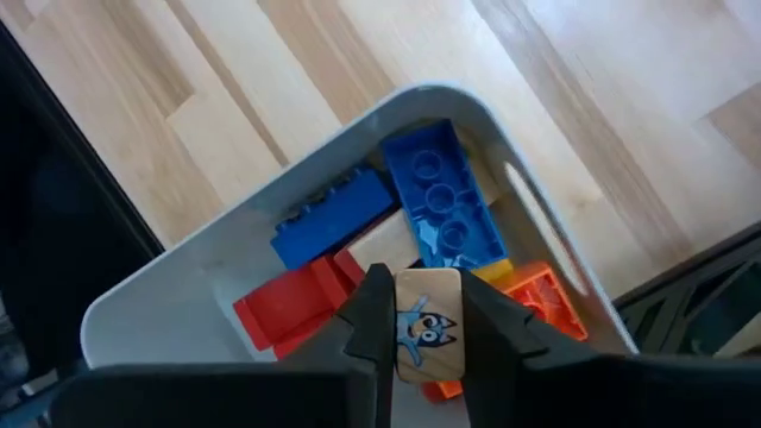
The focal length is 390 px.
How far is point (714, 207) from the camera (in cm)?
18.8
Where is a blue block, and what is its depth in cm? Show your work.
Location: (456, 232)
Opposite edges: (407, 213), (477, 187)
Span in pixels = sqrt((477 - 407)^2 + (213 - 187)^2) = 75 px
True span ≈ 3.0 cm
Depth = focal length * true span / span in pixels = 390 * 3.0 / 75 = 15.6 cm
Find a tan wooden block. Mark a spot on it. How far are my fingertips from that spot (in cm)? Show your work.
Where the fingertips would meet: at (425, 282), depth ≈ 10.9 cm
Tan wooden block: at (429, 295), depth ≈ 8.9 cm
Forward = object depth - fingertip depth = 8.9 - 10.9 = -2.0 cm
Right of the fingertips ≈ -0.1 cm
Down from the fingertips ≈ 0.0 cm
Total distance = sqrt(forward^2 + right^2 + down^2) = sqrt((-2.0)^2 + (-0.1)^2 + 0.0^2) = 2.0 cm
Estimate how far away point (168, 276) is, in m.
0.182
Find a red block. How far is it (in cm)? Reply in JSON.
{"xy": [289, 307], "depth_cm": 18.5}
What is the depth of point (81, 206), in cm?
25.2
